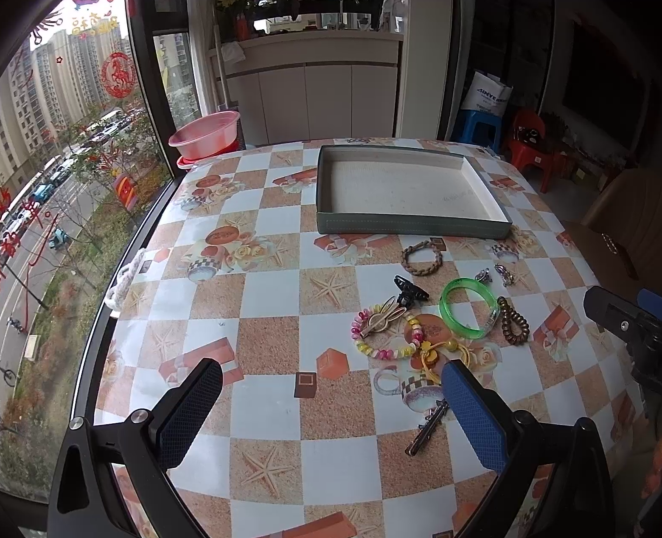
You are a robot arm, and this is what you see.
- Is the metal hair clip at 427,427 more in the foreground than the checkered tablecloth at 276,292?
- yep
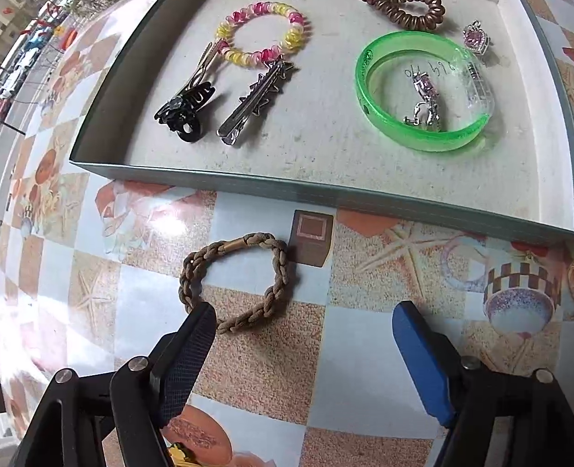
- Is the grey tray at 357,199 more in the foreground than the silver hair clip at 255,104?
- yep
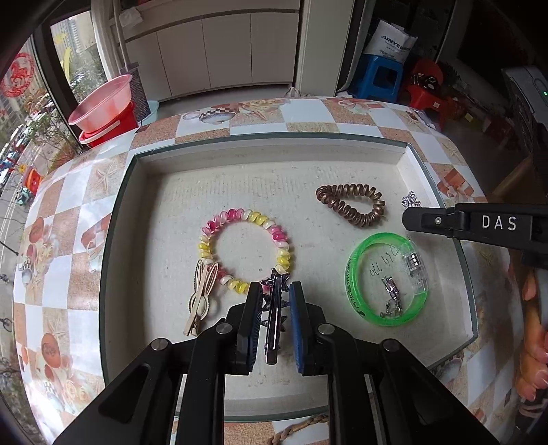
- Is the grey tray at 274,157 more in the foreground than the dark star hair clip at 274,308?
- nope
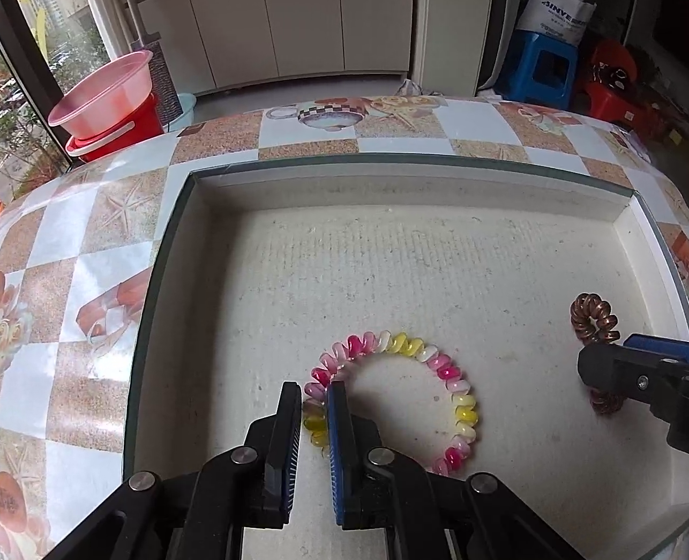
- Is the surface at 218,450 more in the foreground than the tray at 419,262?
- yep
